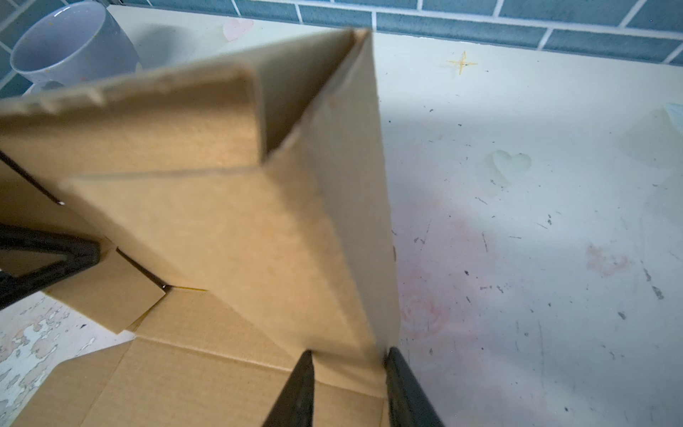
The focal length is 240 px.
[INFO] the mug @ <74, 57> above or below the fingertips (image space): above
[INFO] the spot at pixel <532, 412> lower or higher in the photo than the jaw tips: lower
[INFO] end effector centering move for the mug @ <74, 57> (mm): left by 297, up by 122
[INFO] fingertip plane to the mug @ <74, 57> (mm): 256
